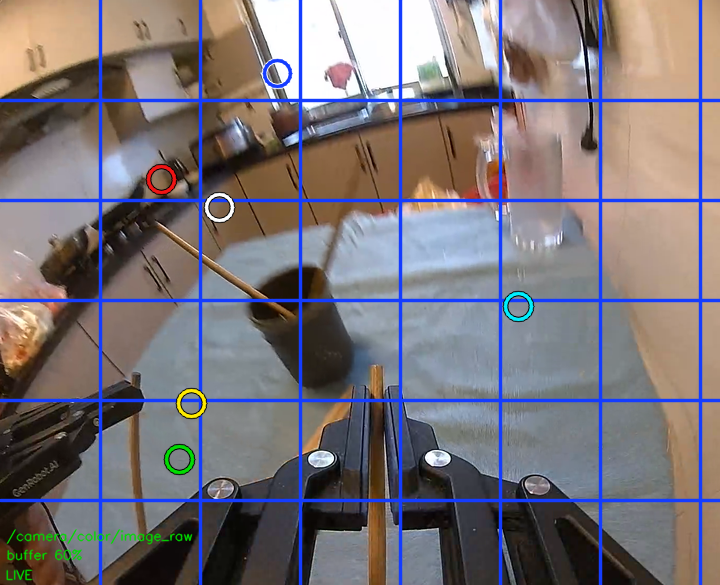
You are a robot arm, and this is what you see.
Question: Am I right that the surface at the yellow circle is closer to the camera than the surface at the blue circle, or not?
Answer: yes

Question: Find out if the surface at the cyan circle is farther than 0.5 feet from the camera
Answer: yes

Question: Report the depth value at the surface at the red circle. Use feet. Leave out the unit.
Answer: 5.2

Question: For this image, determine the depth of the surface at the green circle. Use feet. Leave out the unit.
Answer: 0.9

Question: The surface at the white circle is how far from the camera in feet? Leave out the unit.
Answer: 4.7

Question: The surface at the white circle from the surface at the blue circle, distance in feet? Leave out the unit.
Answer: 3.5

